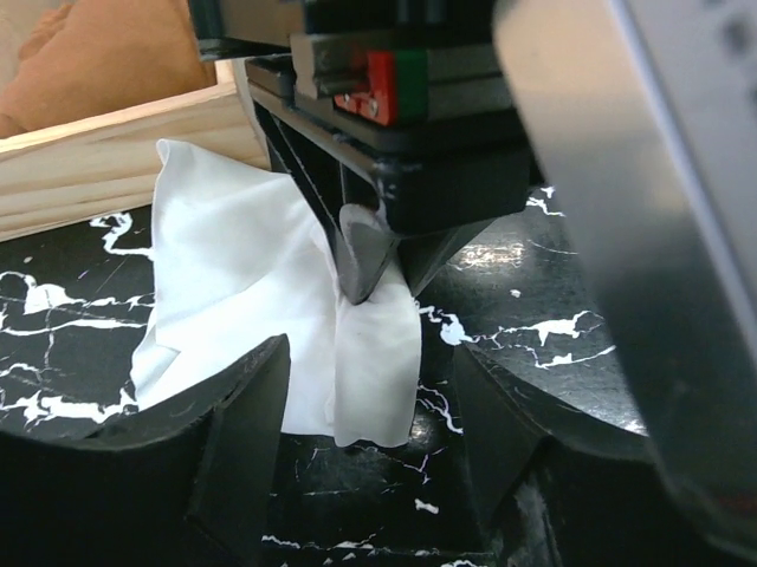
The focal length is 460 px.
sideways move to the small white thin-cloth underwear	0.050 m left
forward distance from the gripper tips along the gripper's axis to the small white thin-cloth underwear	0.032 m
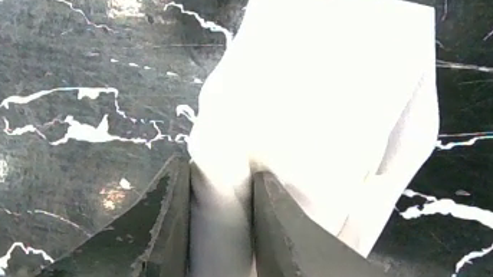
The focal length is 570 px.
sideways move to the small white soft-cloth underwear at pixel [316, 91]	0.023 m right
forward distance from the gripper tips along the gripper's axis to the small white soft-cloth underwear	0.011 m
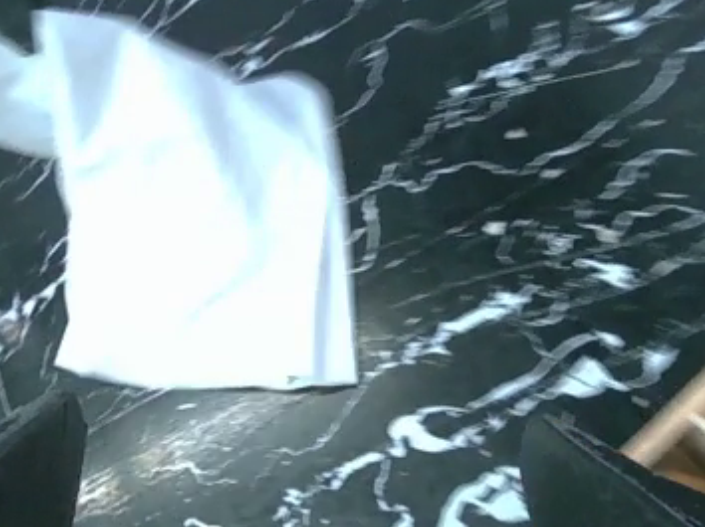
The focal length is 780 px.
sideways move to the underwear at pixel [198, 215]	0.051 m left
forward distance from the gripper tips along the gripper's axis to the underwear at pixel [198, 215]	0.225 m
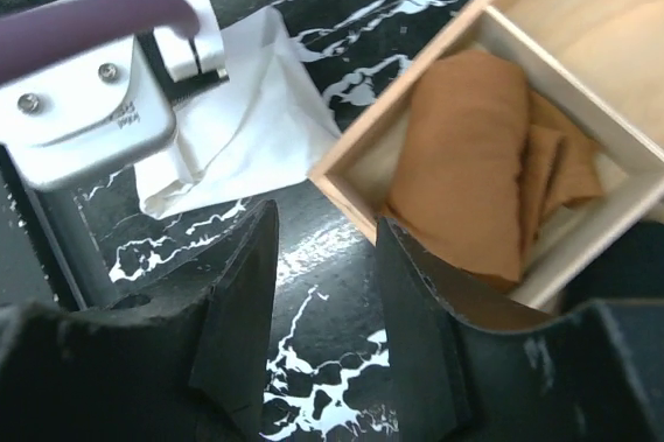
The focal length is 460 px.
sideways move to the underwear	0.048 m left
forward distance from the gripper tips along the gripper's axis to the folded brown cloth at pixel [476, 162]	0.050 m
